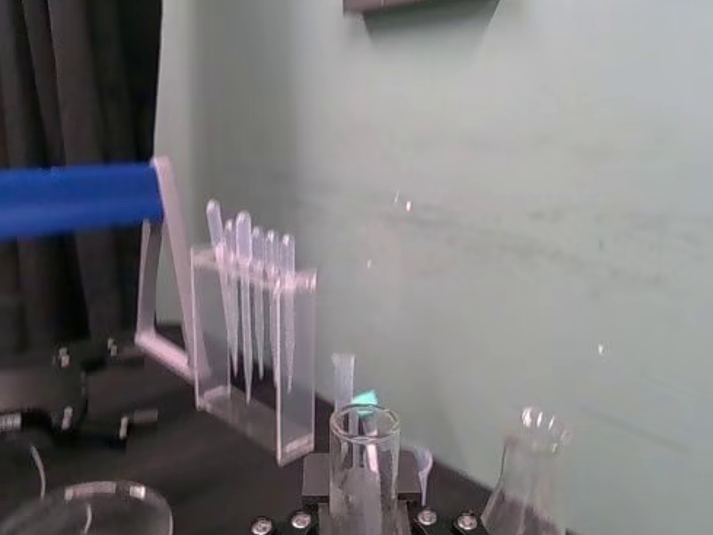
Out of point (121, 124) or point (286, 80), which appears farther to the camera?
point (286, 80)

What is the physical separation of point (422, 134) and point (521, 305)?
0.934 ft

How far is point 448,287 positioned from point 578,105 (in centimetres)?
31.6

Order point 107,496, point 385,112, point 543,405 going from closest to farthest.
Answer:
point 107,496, point 543,405, point 385,112

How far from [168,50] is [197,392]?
3.429ft

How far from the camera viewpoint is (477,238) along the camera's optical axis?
818 mm

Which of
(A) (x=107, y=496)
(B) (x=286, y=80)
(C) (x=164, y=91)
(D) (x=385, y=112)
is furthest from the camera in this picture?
(C) (x=164, y=91)

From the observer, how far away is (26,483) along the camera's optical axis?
44.8 cm

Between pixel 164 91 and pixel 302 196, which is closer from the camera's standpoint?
pixel 302 196

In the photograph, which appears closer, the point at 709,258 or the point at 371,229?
the point at 709,258

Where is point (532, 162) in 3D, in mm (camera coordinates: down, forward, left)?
(-132, 735, -221)

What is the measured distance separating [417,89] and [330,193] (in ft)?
0.855

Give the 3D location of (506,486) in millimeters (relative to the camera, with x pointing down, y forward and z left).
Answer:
(136, 361, -93)

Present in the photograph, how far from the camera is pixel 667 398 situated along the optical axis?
673 millimetres

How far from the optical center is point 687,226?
24.49 inches

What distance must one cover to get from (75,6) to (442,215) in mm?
639

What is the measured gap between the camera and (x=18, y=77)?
0.961 m

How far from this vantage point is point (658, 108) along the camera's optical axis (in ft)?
2.037

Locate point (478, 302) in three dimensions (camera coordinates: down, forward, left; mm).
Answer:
(50, 837, -175)

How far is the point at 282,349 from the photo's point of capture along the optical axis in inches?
21.21

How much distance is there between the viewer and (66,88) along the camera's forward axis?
2.873 feet

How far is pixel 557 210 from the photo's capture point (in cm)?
72.3

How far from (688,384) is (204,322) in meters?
0.547
